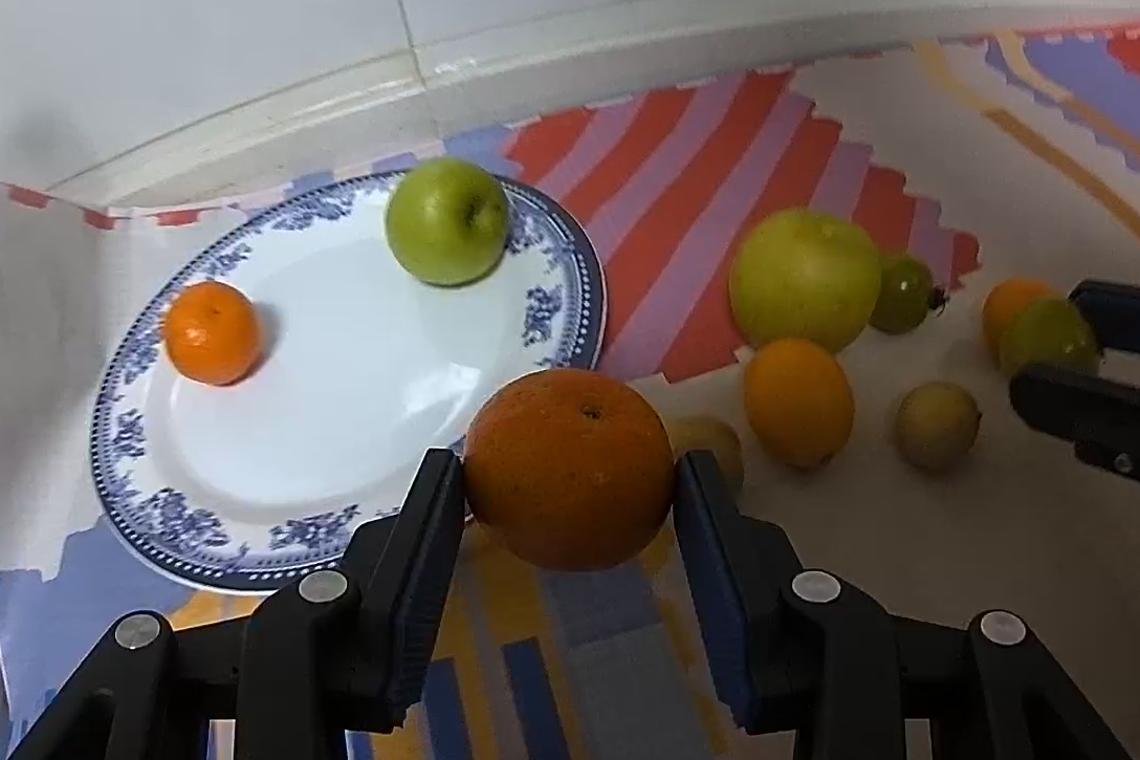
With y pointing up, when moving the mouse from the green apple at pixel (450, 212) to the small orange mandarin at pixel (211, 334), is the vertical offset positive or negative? negative
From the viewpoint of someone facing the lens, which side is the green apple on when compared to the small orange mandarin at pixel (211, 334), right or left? left
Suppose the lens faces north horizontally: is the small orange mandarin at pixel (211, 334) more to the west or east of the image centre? west
